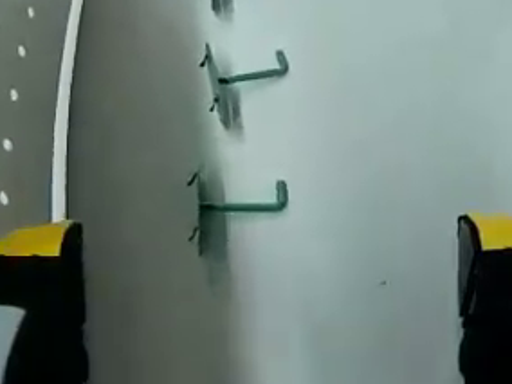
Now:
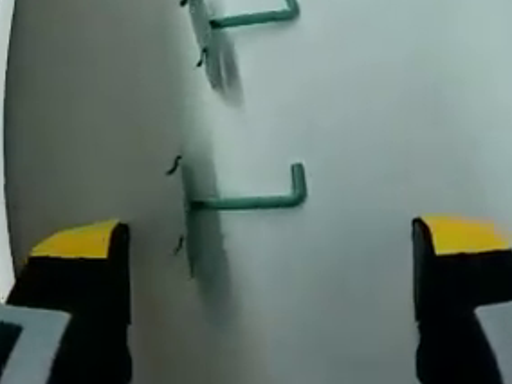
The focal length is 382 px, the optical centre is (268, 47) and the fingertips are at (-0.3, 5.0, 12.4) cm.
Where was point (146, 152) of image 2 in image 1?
[172, 172]
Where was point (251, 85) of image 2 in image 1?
[251, 124]
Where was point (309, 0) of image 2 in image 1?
[299, 61]
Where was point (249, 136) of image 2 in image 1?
[249, 160]
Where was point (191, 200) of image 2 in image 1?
[202, 203]
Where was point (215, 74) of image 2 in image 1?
[224, 116]
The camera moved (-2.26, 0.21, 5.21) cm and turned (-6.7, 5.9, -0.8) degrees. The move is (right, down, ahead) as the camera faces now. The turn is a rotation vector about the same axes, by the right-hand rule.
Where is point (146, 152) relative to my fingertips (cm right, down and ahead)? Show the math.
Match in image 1: (172, 172)
Lens distortion: large, but it mostly cancels out here
Corrected for the turn = (172, 172) rotated by (6.7, -5.9, 0.8) degrees = (131, 126)
Disparity in y = 126 - 152 = -26 px
Pixels from centre = 126 - 47 = 79 px
Depth = (focal length * move down - pixels from centre * move ahead) / disparity = (382 * 0.21 - 79 * 5.21) / (-26) = (80.22 - 411.59) / (-26) = -331.37 / (-26) = 12.7 cm
Right of the camera ≈ -4.3 cm
Down from the camera ≈ 3.7 cm
Offset = (right, down, depth) - fingertips = (-4.3, 3.7, 12.7) - (-0.3, 5.0, 12.4) = (-4.0, -1.3, 0.3) cm
Would the fingertips close on that exact spot? maybe
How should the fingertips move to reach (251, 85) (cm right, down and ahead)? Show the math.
Match in image 1: (251, 124)
Lens distortion: small
Corrected for the turn = (251, 124) rotated by (6.7, -5.9, 0.8) degrees = (211, 78)
Disparity in x = 211 - 251 = -40 px
Pixels from centre = 211 - 268 = -57 px
Depth = (focal length * move right - pixels from centre * move ahead) / disparity = (382 * (-2.26) - (-57) * 5.21) / (-40) = (-863.32 - (-296.97)) / (-40) = -566.35 / (-40) = 14.2 cm
Right of the camera = (x - centre x) * depth / focal length = (251 - 268) * 14.2 / 382 = -0.6 cm
Down from the camera = (y - centre y) * depth / focal length = (85 - 47) * 14.2 / 382 = 1.4 cm
Offset = (right, down, depth) - fingertips = (-0.6, 1.4, 14.2) - (-0.3, 5.0, 12.4) = (-0.3, -3.6, 1.8) cm
Would the fingertips close on that exact spot? no
